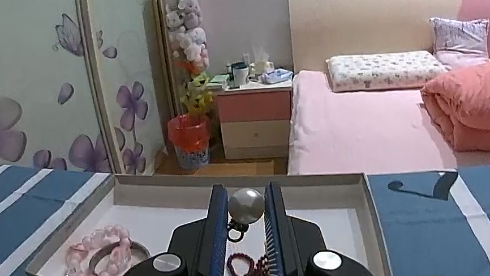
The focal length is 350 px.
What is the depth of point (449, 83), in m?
1.165
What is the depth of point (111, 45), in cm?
172.7
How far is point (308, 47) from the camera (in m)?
2.173
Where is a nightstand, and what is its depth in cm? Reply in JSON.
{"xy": [254, 113], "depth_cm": 207.0}
